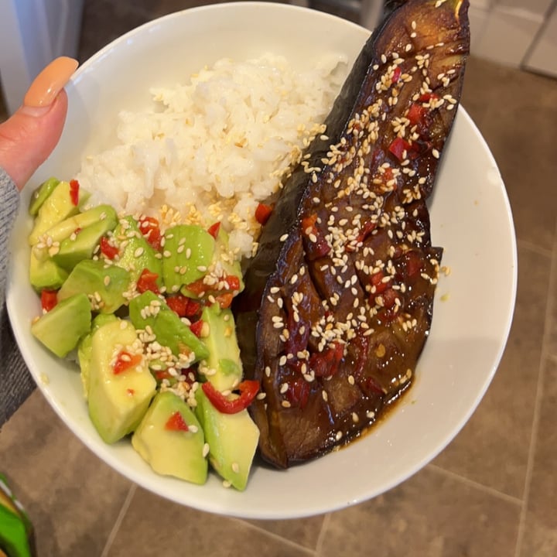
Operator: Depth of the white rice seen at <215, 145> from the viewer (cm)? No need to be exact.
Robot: 35 cm.
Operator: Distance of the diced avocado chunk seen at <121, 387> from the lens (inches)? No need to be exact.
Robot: It's 11 in away.
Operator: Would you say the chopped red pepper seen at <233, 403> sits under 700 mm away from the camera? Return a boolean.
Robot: True
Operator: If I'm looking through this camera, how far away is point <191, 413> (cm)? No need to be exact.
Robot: It's about 29 cm away.
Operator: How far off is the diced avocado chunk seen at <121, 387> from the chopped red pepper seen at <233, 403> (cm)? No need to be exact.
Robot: Just about 4 cm.
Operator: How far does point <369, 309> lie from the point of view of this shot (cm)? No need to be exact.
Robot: That's 33 cm.
